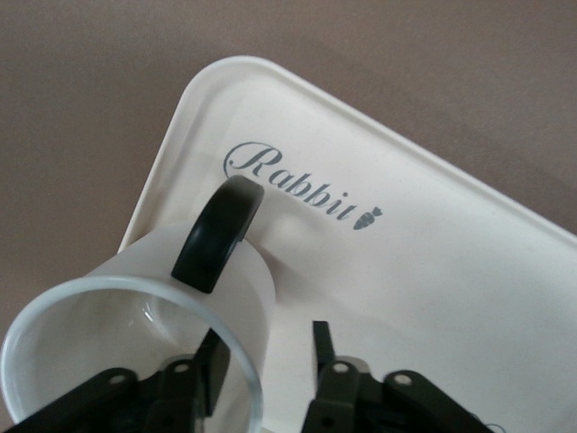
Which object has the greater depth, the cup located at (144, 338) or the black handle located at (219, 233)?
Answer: The cup
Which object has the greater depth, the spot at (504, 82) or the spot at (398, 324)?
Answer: The spot at (398, 324)
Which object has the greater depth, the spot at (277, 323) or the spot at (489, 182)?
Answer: The spot at (277, 323)
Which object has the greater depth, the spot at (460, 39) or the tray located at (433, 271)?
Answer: The tray located at (433, 271)
